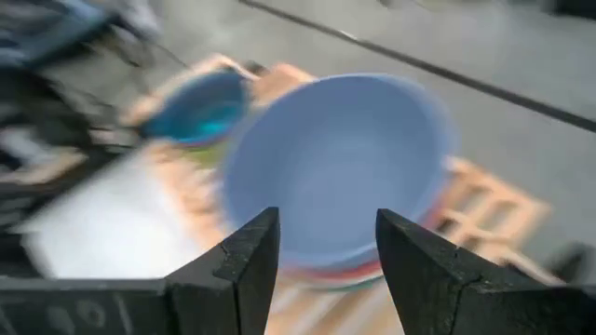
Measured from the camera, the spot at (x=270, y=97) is seventeen inches away.
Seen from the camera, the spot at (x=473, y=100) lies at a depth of sixty-three inches.
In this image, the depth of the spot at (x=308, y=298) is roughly ten inches.
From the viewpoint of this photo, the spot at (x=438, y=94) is sixty-six inches away.
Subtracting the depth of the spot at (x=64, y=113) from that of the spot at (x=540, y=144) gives thirty-one inches.
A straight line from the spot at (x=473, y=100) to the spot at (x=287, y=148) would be sixty-six inches long.
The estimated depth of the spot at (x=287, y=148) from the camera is ten inches.
